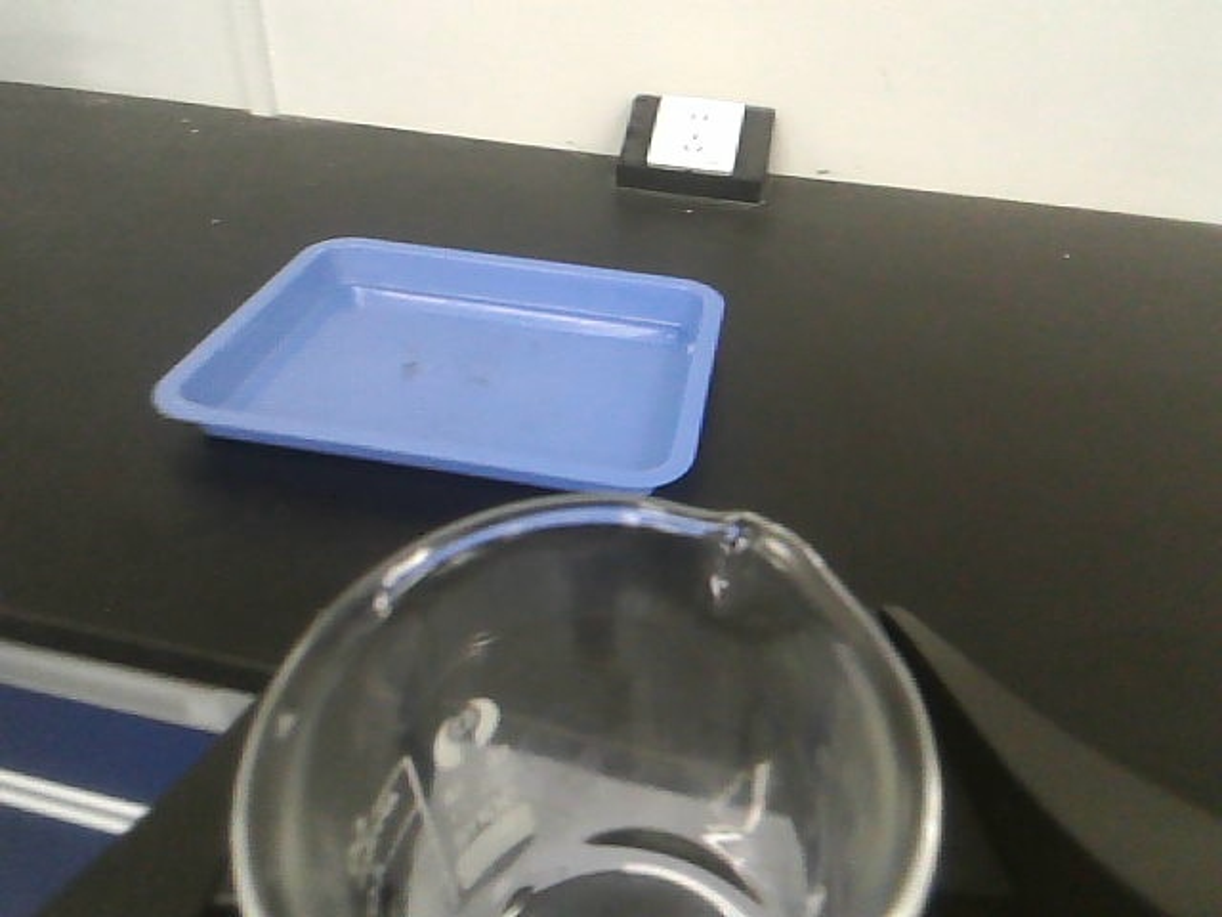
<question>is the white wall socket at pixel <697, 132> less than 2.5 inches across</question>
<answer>No.</answer>
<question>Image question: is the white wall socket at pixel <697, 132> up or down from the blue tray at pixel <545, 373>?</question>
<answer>Up.</answer>
